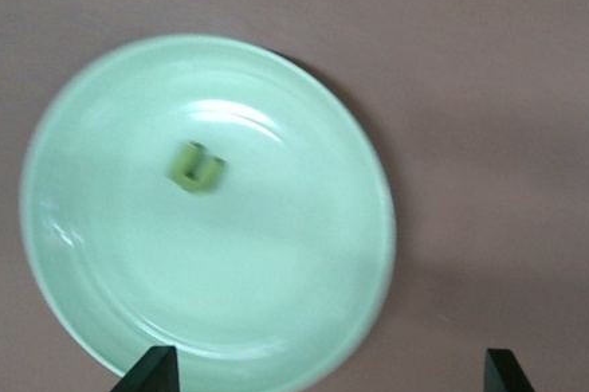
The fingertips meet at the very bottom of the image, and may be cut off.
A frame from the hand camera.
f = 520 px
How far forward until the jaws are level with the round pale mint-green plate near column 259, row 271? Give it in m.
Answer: 0.132 metres
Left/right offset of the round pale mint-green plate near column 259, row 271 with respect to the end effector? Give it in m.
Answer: left 0.049 metres
